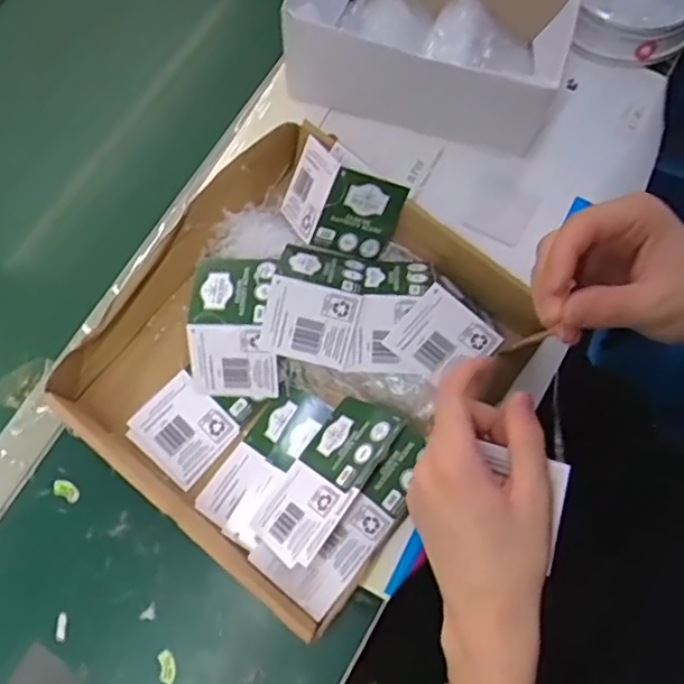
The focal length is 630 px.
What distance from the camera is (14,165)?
2.630ft

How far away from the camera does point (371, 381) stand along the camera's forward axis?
20.02 inches

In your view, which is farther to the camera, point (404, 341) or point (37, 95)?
point (37, 95)

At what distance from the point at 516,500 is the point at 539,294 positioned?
0.111 meters

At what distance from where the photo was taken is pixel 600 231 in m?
0.332

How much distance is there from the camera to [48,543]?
1.658ft

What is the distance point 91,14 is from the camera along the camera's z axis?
73.9 centimetres

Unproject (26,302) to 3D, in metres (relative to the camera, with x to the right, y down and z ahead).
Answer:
(-0.431, -0.054, 0.863)

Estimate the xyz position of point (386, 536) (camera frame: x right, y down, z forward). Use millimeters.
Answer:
(33, 146, 475)

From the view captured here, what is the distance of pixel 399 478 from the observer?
1.591 ft

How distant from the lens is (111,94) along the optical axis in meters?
0.796

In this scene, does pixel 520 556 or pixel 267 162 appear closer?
pixel 520 556

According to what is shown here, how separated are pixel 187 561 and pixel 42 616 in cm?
12.0

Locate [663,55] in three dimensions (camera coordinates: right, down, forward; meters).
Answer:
(0.300, -0.268, 0.591)

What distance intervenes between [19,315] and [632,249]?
0.789 metres

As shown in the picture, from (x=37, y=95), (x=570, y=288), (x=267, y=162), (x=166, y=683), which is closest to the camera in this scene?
(x=570, y=288)

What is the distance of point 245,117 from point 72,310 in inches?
17.13

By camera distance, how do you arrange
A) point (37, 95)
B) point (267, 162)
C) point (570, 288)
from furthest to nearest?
point (37, 95) > point (267, 162) > point (570, 288)

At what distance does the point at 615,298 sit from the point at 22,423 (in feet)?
1.524

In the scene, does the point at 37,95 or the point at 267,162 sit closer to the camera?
the point at 267,162

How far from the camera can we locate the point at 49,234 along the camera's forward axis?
2.788 ft

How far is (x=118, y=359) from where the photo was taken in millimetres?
529

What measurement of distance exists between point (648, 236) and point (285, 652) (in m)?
0.381
